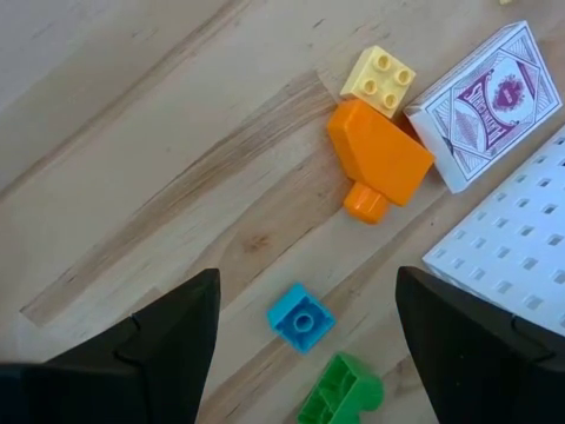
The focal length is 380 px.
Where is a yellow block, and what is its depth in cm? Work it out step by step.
Location: (380, 78)
Opposite edges: (353, 67), (403, 94)
Size in the image = √((403 - 353)² + (94 - 67)²) = 57 px
Actual size ≈ 3.4 cm
Distance from the camera = focal length · actual size / size in the image = 380 · 3.4 / 57 = 22.7 cm
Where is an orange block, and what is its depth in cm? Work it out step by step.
Location: (385, 160)
Opposite edges: (330, 136), (409, 198)
Size in the image = √((409 - 330)² + (198 - 136)²) = 100 px
Actual size ≈ 6.3 cm
Distance from the camera = focal length · actual size / size in the image = 380 · 6.3 / 100 = 23.9 cm
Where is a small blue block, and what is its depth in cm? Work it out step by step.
Location: (301, 319)
Opposite edges: (280, 299), (320, 339)
Size in the image = √((320 - 280)² + (339 - 299)²) = 57 px
Actual size ≈ 3.7 cm
Distance from the camera = focal length · actual size / size in the image = 380 · 3.7 / 57 = 24.7 cm
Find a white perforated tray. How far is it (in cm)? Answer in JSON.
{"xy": [547, 251], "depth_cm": 21.2}
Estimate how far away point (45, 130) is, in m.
0.21
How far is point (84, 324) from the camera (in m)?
0.24
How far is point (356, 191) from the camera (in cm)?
24.0
